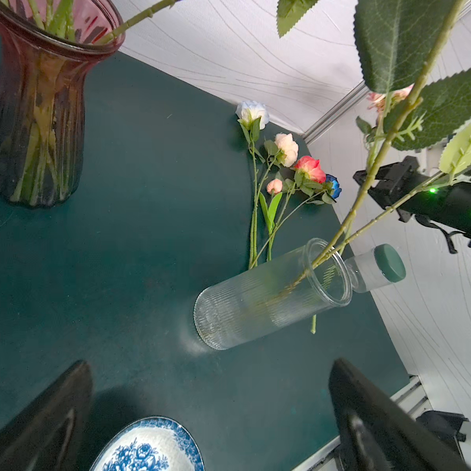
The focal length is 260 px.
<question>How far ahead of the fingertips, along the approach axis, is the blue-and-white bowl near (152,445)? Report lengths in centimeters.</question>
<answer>Moving straight along its axis, the tool tip reaches the level of the blue-and-white bowl near (152,445) after 8.2 cm.</answer>
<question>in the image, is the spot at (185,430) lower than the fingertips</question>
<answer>Yes.</answer>
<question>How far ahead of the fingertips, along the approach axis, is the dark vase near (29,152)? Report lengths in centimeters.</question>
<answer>Moving straight along its axis, the tool tip reaches the level of the dark vase near (29,152) after 20.2 cm.</answer>
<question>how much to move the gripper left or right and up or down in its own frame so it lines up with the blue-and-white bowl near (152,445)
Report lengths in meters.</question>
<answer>In the gripper's frame, pointing the fingers straight at the blue-and-white bowl near (152,445) calls for a shift of 0.059 m left and 0.217 m down.</answer>
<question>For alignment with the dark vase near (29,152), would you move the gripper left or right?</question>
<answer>Relative to the gripper, the dark vase near (29,152) is on the left.</answer>
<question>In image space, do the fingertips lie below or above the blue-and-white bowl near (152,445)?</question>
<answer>In the photo, the fingertips are above the blue-and-white bowl near (152,445).</answer>
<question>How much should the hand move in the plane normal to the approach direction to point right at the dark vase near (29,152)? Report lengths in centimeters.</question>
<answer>The sideways and vertical offset from the gripper's axis to the dark vase near (29,152) is 18.0 cm left and 3.2 cm up.</answer>
